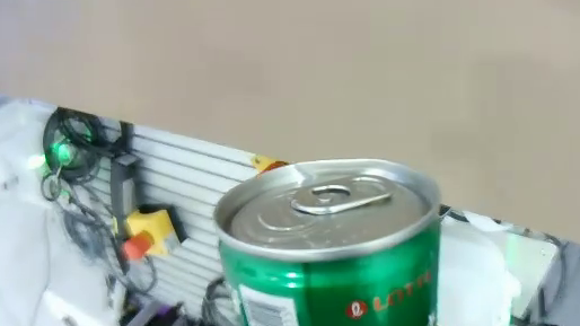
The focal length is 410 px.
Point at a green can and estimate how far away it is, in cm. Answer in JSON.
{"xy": [331, 244], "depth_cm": 7.7}
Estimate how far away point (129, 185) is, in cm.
62.8
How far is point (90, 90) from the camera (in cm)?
41.4
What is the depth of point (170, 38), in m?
0.35
